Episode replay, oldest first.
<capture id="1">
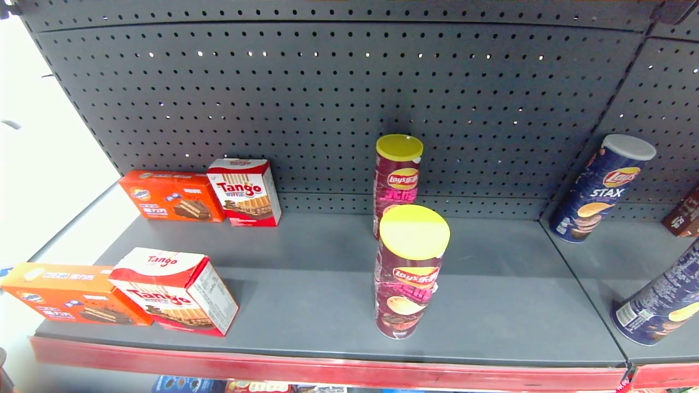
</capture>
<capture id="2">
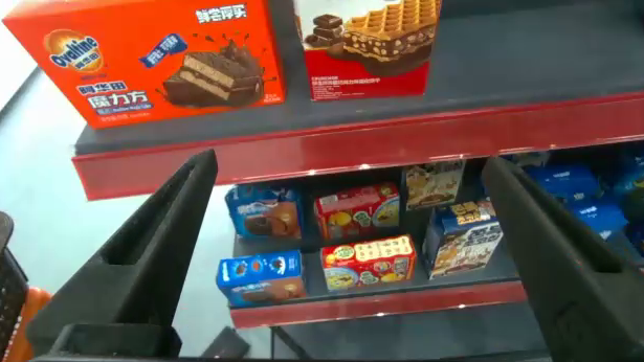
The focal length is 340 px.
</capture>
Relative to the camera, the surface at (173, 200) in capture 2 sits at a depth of 0.100 m.
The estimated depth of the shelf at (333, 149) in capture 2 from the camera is 0.283 m.
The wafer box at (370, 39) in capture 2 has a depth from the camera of 0.249 m.
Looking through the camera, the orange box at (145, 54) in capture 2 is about 0.248 m away.
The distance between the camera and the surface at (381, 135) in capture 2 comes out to 0.280 m.
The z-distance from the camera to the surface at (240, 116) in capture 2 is 0.290 m.
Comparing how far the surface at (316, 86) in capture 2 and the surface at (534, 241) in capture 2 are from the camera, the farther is the surface at (316, 86) in capture 2.
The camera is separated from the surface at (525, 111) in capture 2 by 0.275 m.
